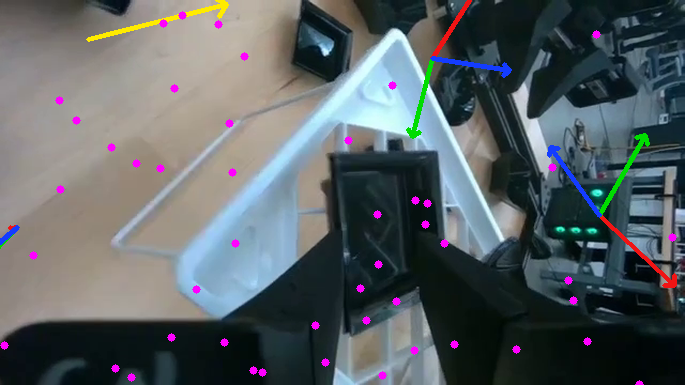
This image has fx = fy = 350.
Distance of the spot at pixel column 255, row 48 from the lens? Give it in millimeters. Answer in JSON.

{"result_mm": 277}

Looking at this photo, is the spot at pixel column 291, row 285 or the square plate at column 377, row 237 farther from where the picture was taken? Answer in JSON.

{"result": "square plate at column 377, row 237"}

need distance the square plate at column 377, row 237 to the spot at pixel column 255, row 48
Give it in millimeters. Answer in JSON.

{"result_mm": 216}

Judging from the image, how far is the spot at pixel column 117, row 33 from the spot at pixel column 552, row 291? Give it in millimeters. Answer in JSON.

{"result_mm": 3803}

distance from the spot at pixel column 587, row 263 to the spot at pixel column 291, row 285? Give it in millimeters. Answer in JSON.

{"result_mm": 3791}

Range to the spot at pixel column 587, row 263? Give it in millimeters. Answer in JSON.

{"result_mm": 3088}

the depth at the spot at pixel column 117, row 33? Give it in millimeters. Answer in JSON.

{"result_mm": 211}

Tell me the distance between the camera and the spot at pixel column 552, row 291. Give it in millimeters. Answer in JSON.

{"result_mm": 3213}

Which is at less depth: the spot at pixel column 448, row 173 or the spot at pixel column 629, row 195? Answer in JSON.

{"result": "spot at pixel column 448, row 173"}

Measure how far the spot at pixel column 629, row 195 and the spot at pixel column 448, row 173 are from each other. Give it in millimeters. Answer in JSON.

{"result_mm": 3732}

